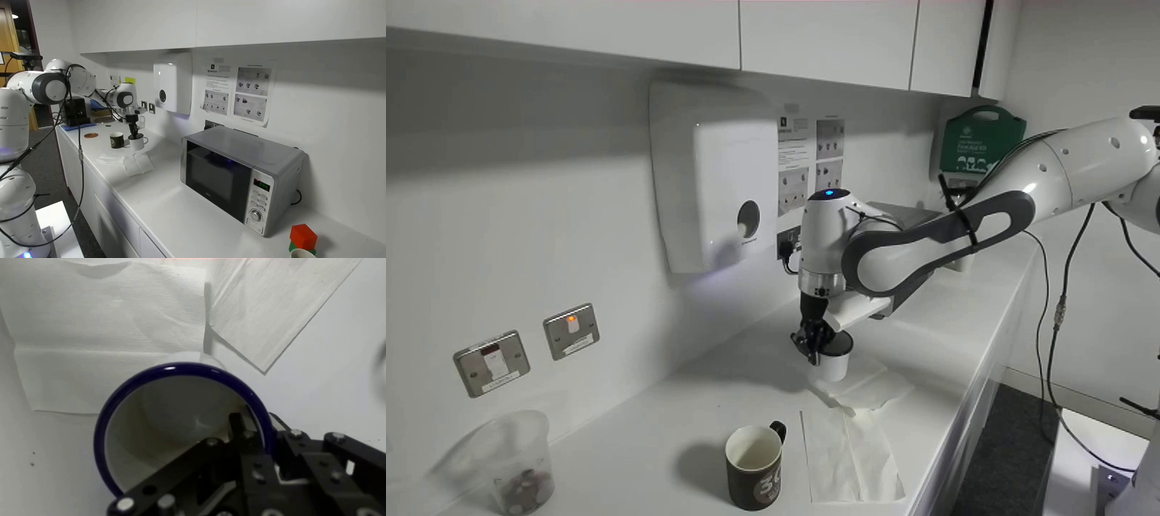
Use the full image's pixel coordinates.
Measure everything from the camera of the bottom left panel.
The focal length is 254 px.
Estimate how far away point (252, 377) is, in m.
0.27
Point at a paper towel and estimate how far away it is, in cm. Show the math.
Pixel: (110, 318)
Endpoints: (12, 335), (204, 335)
Apparent size = 204 − 12 = 192 px
Actual size ≈ 19.4 cm
Depth = focal length × actual size ÷ apparent size = 254 × 19.4 ÷ 192 = 25.7 cm
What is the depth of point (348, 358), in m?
0.26
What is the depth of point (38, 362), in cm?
26.8
